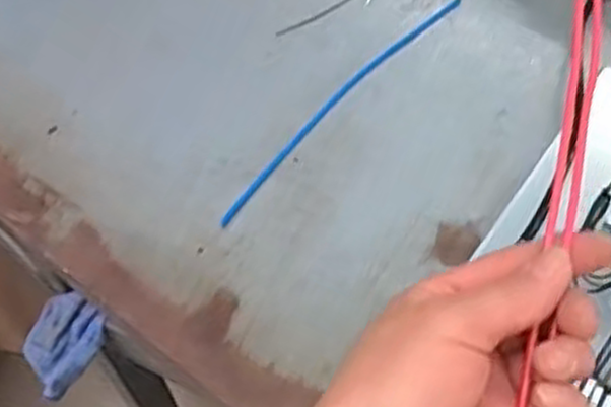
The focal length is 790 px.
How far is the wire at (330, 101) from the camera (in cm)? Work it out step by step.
Edges: (219, 225), (459, 0)
Physical size ≈ 26.5 cm
Size in pixels = √((459 − 219)² + (225 − 0)²) = 329 px
Distance from the camera = focal length × physical size ÷ size in pixels = 790 × 26.5 ÷ 329 = 63.6 cm
